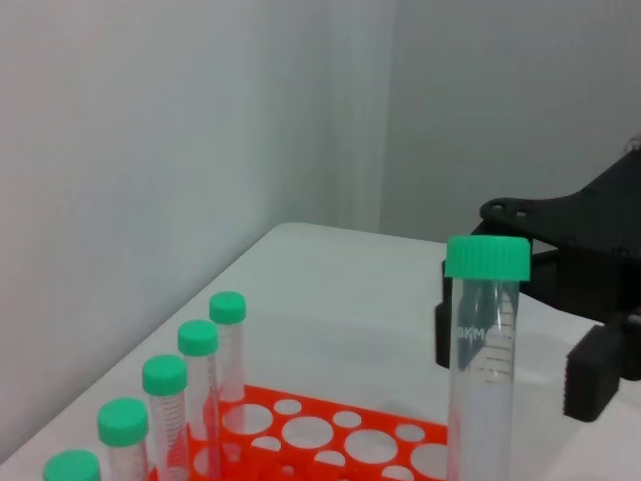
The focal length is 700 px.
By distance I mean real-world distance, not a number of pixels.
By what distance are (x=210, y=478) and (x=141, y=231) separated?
0.754ft

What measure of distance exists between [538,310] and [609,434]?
16.1cm

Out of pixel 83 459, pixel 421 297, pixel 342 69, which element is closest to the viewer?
pixel 83 459

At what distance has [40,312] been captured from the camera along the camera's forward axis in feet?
1.49

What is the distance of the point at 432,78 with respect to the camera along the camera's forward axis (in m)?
1.01

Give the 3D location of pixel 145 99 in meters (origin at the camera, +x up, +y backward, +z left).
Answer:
(0.105, -0.516, 0.130)

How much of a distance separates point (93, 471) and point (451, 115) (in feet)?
2.80

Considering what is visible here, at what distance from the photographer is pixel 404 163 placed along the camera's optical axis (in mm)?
1081

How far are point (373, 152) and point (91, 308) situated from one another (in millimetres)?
629

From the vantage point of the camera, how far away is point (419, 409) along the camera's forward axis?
0.49 m

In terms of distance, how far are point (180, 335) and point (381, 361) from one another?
0.24m

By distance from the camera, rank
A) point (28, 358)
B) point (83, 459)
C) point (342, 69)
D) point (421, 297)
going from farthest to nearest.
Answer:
point (342, 69) > point (421, 297) > point (28, 358) > point (83, 459)

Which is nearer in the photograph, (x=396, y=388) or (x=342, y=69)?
(x=396, y=388)

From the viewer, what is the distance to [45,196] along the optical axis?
43.7 centimetres

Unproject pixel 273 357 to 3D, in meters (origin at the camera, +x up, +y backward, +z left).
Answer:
(-0.091, -0.542, 0.037)

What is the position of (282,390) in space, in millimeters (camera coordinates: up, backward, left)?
(-109, -506, 27)

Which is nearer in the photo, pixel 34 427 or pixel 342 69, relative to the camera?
pixel 34 427

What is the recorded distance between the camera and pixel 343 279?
0.66m

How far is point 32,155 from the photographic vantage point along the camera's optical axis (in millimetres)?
422

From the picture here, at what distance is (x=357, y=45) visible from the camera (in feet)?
2.97

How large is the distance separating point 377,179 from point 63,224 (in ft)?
2.30

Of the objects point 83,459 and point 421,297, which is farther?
point 421,297

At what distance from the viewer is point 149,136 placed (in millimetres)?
529
